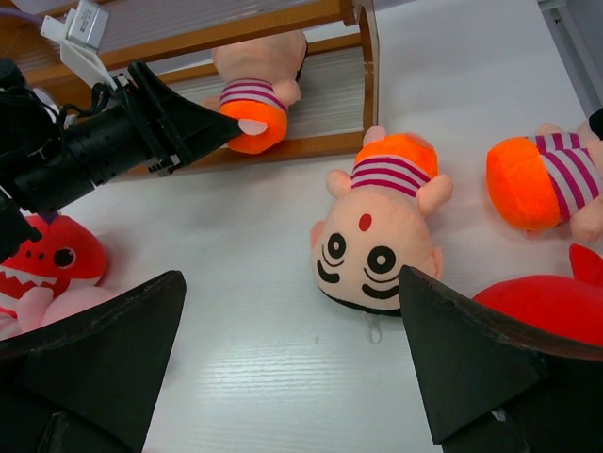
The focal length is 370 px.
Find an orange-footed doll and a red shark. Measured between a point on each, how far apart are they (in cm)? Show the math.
Orange-footed doll: pixel (543, 176), depth ≈ 29.3 cm
Red shark: pixel (68, 259), depth ≈ 42.4 cm
Offset across the image ≈ 46.7 cm
Depth offset = 42.4 - 29.3 = 13.1 cm
Distance = sqrt(offset across the image^2 + depth offset^2) = sqrt(46.7^2 + 13.1^2) = 48.5 cm
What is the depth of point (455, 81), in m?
0.440
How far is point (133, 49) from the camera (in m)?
0.389
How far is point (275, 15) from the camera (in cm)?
33.9
